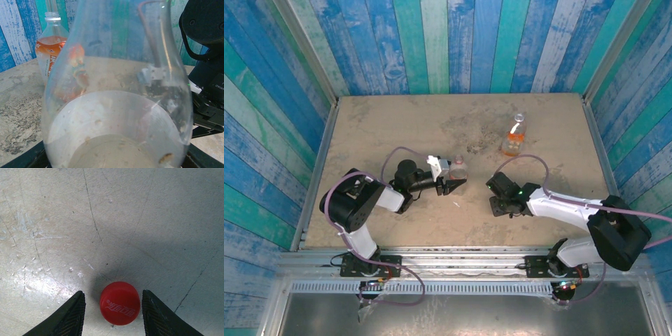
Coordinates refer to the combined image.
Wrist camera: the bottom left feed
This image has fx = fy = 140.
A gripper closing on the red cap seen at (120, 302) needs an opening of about 3 cm.
